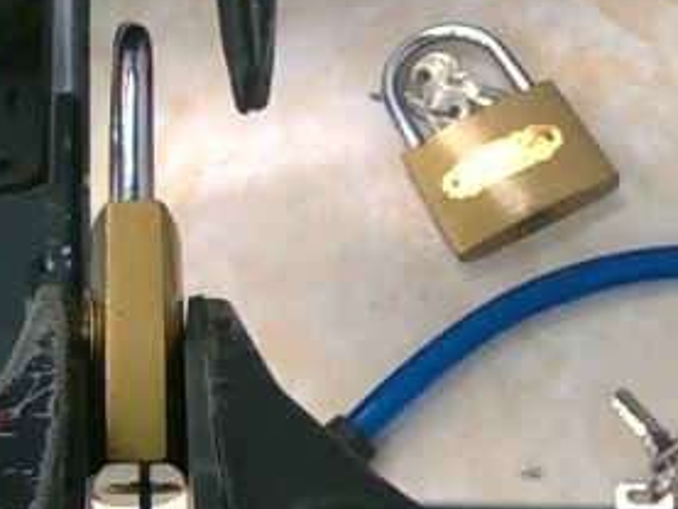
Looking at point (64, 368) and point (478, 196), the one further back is point (478, 196).
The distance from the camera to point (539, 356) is 404 mm.
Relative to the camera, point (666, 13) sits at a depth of 448 mm.
